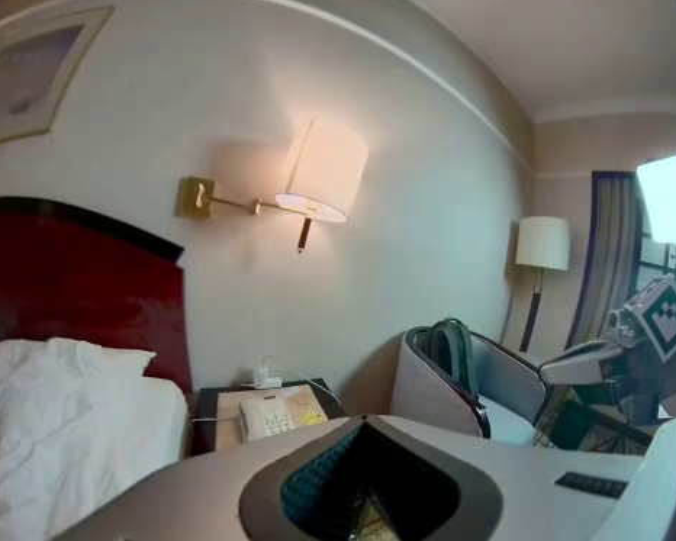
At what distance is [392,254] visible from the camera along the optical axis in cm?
103.2

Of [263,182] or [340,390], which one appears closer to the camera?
[263,182]

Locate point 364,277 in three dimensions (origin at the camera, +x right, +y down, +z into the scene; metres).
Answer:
(0.120, 0.031, 0.984)

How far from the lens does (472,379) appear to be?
3.026ft

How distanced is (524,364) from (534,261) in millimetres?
848

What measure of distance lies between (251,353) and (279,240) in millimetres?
450

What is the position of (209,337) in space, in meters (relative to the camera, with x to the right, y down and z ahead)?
(-0.479, 0.232, 0.740)

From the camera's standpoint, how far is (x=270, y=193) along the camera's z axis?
2.574 feet

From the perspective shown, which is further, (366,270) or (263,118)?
(366,270)

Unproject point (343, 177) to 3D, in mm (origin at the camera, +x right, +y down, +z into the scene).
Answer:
(12, -288, 669)

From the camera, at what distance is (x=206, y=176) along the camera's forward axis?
69.0cm

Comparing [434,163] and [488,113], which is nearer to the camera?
[434,163]

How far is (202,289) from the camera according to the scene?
722 millimetres

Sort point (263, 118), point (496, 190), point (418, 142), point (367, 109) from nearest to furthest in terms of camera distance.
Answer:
point (263, 118)
point (367, 109)
point (418, 142)
point (496, 190)

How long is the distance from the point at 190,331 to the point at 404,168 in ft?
3.732

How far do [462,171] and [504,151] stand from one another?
0.675 meters

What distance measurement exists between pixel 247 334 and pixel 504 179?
1.989 meters

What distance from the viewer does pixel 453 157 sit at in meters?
1.142

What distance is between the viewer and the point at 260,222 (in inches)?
30.86

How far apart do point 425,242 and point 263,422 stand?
3.526ft

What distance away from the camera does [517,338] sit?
5.285 feet

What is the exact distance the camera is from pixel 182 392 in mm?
646

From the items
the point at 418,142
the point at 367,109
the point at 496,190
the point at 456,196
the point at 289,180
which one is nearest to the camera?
the point at 289,180
